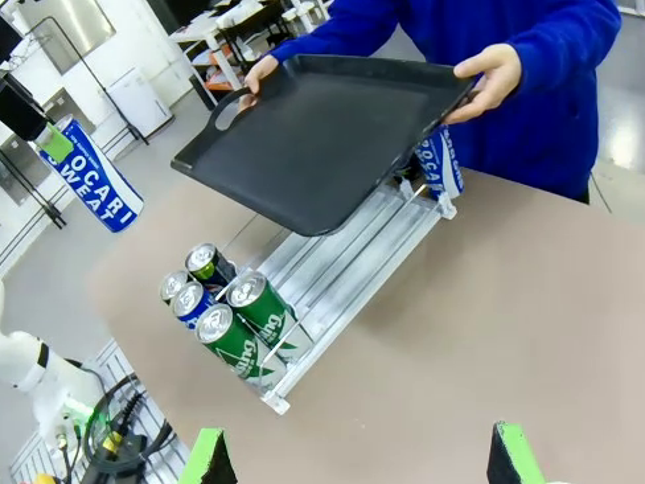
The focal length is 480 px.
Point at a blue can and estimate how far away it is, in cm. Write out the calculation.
Pixel: (192, 302)
Opposite edges: (180, 319), (203, 288)
Span in the image = √((203 - 180)² + (319 - 288)²) = 39 px
True span ≈ 4.7 cm
Distance from the camera = focal length × true span / span in the image = 480 × 4.7 / 39 = 57.8 cm
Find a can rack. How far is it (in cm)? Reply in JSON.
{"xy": [327, 275], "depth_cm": 69.8}
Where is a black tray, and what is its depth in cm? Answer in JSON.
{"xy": [333, 123], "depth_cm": 59.7}
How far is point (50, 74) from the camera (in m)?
3.15
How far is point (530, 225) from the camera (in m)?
0.63
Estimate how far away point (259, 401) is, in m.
0.61
